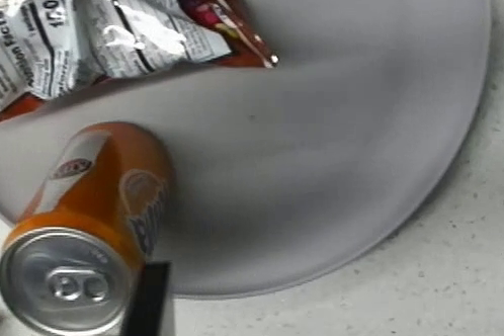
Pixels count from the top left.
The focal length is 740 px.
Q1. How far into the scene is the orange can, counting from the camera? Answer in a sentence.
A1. That's 12.5 inches.

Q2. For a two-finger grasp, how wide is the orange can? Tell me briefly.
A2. 2.0 inches, roughly.

